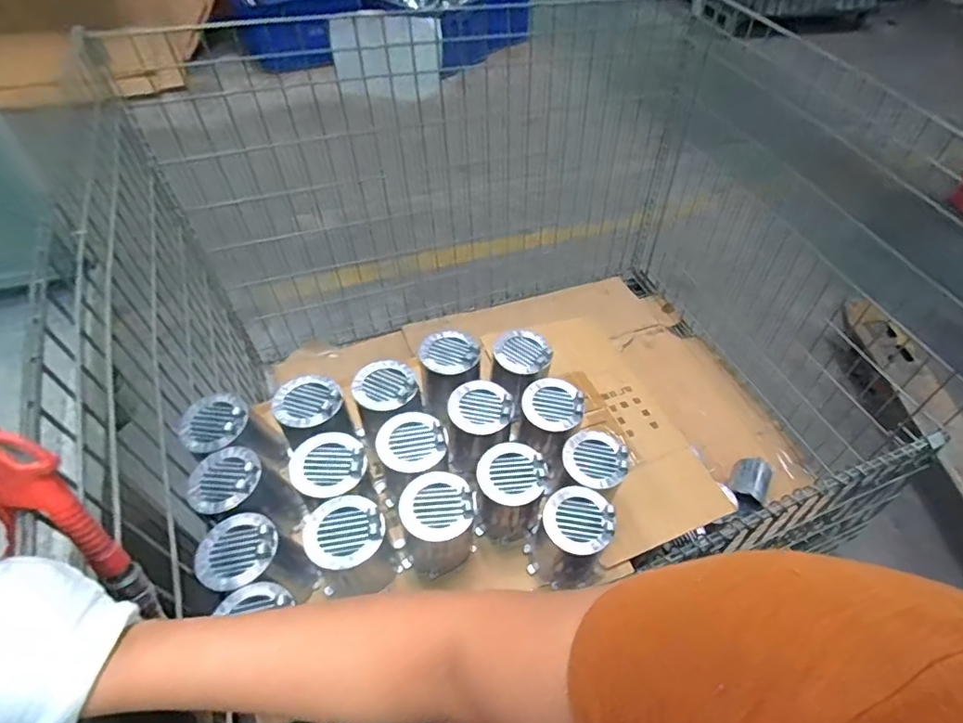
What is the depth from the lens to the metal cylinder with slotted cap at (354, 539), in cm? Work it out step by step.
Edge pixels: (349, 494), (349, 596)
Physical size across the view ≈ 12.2 cm
Size in the image = 596 − 494 = 102 px
Focal length ≈ 540 px
Distance = focal length × physical size ÷ size in the image = 540 × 12.2 ÷ 102 = 64.6 cm
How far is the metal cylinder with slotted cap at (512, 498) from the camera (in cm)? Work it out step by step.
Edge pixels: (510, 441), (510, 542)
Physical size across the view ≈ 13.4 cm
Size in the image = 542 − 441 = 101 px
Distance = focal length × physical size ÷ size in the image = 540 × 13.4 ÷ 101 = 71.6 cm
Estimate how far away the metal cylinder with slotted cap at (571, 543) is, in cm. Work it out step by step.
Edge pixels: (591, 490), (552, 588)
Physical size across the view ≈ 13.5 cm
Size in the image = √((591 − 552)² + (588 − 490)²) = 105 px
Distance = focal length × physical size ÷ size in the image = 540 × 13.5 ÷ 105 = 69.4 cm
